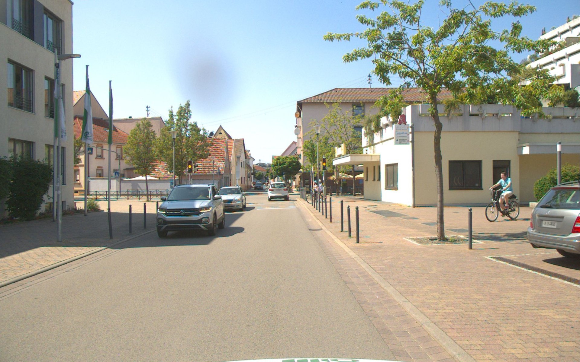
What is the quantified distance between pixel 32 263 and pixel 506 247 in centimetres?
1016

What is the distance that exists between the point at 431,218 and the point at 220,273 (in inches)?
518

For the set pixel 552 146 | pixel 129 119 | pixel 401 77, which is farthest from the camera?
pixel 129 119

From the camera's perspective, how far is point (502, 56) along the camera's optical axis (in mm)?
13217

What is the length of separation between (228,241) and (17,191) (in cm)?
1093

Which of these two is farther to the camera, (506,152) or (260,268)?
(506,152)

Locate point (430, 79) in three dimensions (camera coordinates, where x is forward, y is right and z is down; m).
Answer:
(13.11, 3.66, -2.52)

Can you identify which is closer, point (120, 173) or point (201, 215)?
point (201, 215)

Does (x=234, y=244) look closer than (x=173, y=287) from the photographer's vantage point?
No

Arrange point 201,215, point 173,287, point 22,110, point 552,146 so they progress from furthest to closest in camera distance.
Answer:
1. point 552,146
2. point 22,110
3. point 201,215
4. point 173,287

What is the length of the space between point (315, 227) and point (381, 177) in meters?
15.3

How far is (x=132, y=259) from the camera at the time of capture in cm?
1050

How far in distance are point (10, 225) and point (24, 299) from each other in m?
12.9

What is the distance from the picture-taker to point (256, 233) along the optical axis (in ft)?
52.5

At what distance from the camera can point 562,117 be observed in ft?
92.6

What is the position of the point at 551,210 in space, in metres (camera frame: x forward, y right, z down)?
(8.64, 4.54, 0.54)

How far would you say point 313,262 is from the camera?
9964 millimetres

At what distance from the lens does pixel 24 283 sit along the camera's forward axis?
8.13m

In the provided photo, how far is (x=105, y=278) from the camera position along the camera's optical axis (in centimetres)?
825

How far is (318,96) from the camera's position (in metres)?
70.4

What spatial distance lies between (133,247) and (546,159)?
2428 centimetres

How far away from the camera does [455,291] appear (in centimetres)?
686

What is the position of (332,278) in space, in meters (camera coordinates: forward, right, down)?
(8.10, 0.63, 1.59)
